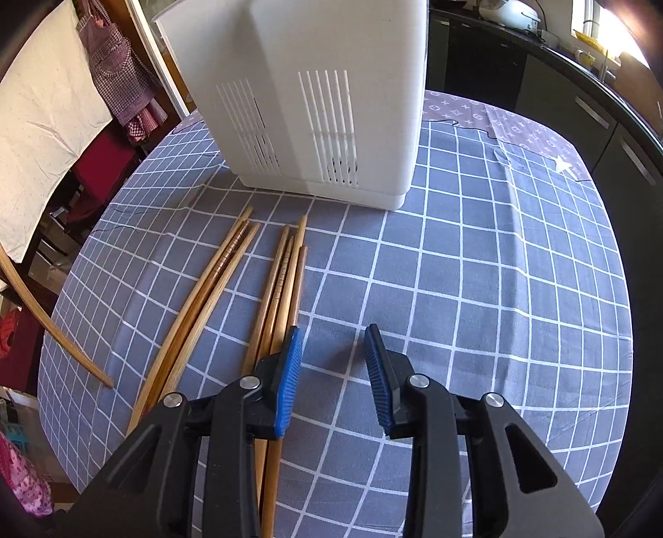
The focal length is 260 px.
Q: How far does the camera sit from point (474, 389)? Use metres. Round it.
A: 0.11 m
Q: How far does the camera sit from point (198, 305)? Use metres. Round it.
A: 0.15 m
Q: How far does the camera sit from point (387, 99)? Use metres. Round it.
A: 0.09 m
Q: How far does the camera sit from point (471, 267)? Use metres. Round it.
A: 0.14 m
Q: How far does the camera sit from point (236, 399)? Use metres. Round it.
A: 0.07 m
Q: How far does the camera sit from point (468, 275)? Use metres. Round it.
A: 0.14 m
